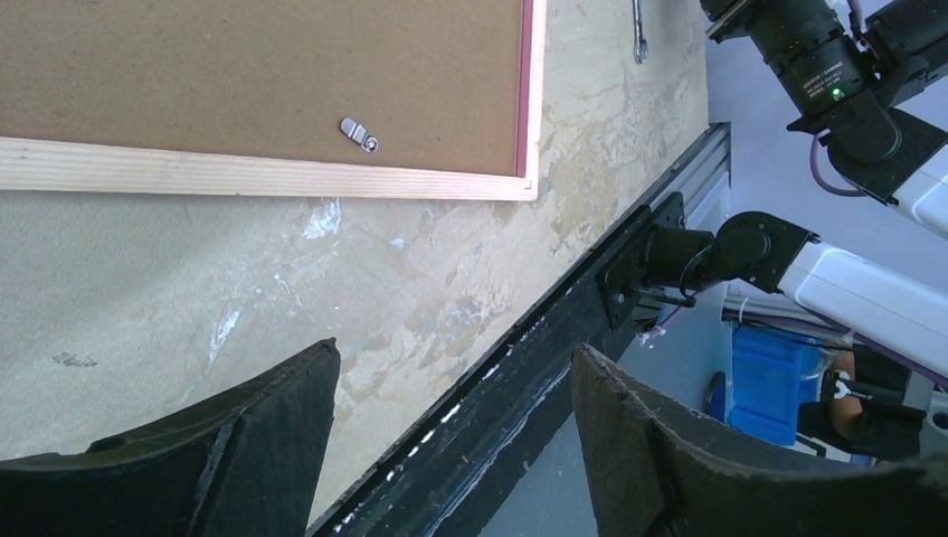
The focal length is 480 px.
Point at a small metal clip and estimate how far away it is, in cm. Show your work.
Location: (353, 129)
Opposite edges: (342, 120), (377, 148)
Size in pixels = sqrt((377 - 342)^2 + (148 - 120)^2) = 45 px
Physical size: about 2.2 cm
Depth = focal length * physical size / size in pixels = 480 * 2.2 / 45 = 23.5 cm
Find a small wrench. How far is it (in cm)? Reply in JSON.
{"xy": [640, 50], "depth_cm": 45.6}
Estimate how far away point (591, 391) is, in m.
0.122
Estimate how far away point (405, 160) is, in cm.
25.5
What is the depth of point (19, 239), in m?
0.155
